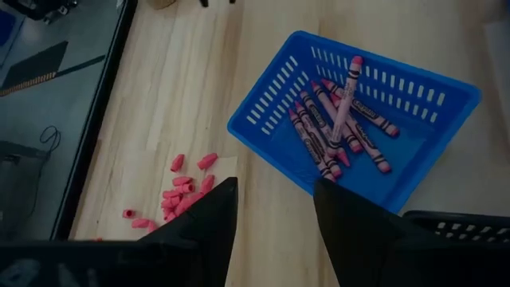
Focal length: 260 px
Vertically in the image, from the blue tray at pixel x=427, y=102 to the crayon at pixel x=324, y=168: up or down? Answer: down
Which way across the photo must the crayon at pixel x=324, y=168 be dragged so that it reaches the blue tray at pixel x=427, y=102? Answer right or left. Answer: right
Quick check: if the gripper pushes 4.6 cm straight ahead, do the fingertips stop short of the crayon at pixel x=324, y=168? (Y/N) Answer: Y
